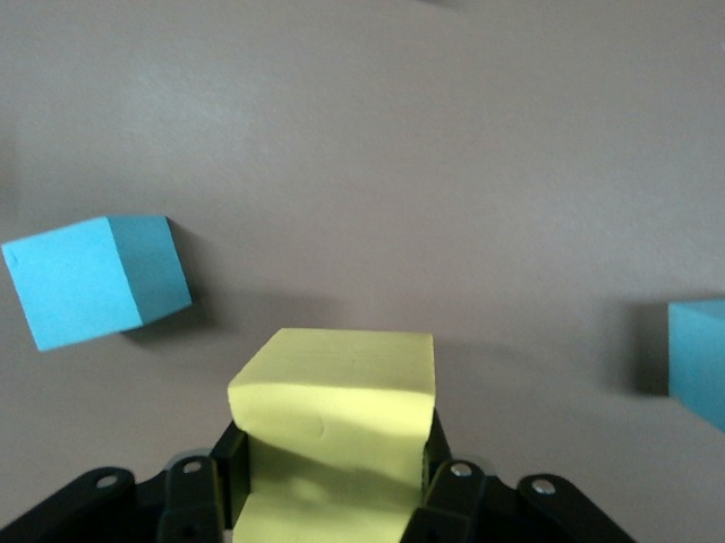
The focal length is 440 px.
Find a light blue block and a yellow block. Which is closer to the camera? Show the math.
Light blue block: at (96, 277), depth ≈ 22.5 cm
Yellow block: at (335, 420), depth ≈ 12.8 cm
Comparison: 12.8 < 22.5
Closer: yellow block
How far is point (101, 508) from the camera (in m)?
0.10
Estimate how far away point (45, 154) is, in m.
0.28
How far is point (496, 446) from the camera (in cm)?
28.6
